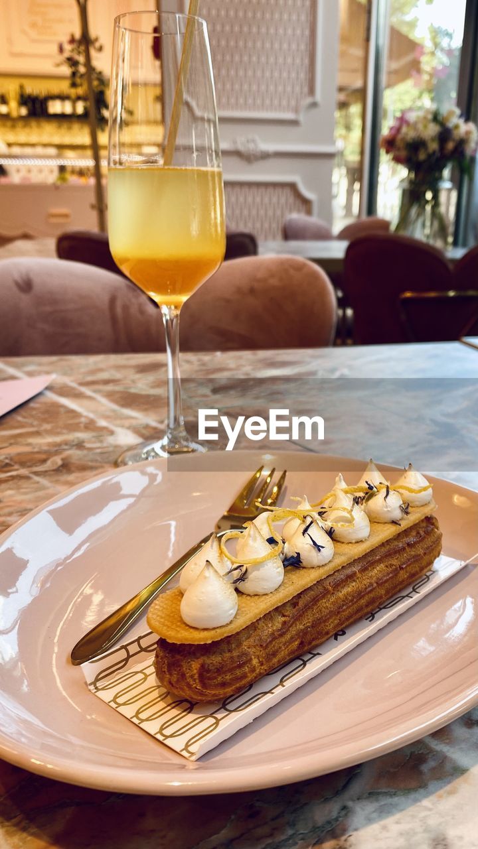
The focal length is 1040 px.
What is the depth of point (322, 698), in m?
0.305
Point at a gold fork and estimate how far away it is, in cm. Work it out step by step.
Location: (152, 590)
Endpoints: (72, 663), (285, 471)
Apparent size = √((285 − 72)² + (663 − 471)²) = 287 px
Actual size ≈ 9.8 cm
Distance = focal length × actual size ÷ apparent size = 1040 × 9.8 ÷ 287 = 35.5 cm
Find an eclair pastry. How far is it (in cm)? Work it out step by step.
Location: (293, 602)
Endpoints: (158, 678), (436, 521)
Apparent size = √((436 − 158)² + (678 − 521)²) = 319 px
Actual size ≈ 10.0 cm
Distance = focal length × actual size ÷ apparent size = 1040 × 10.0 ÷ 319 = 32.6 cm
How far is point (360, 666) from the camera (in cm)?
32.0
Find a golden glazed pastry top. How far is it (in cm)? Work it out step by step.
Location: (267, 603)
Endpoints: (160, 636), (433, 509)
Apparent size = √((433 − 160)² + (636 − 509)²) = 301 px
Actual size ≈ 9.3 cm
Distance = focal length × actual size ÷ apparent size = 1040 × 9.3 ÷ 301 = 32.1 cm
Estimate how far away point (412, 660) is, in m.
0.320
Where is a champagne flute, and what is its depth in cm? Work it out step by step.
Location: (166, 178)
Endpoints: (159, 12), (172, 454)
Apparent size = √((172 − 159)² + (454 − 12)²) = 442 px
Actual size ≈ 20.9 cm
Distance = focal length × actual size ÷ apparent size = 1040 × 20.9 ÷ 442 = 49.2 cm
